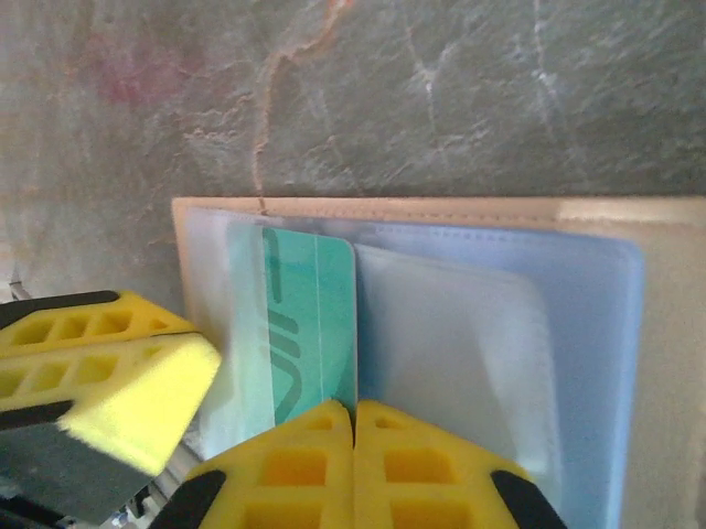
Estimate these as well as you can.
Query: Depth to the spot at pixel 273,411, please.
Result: 5.0 inches
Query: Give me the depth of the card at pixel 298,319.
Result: 4.2 inches
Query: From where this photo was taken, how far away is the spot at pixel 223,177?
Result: 5.3 inches
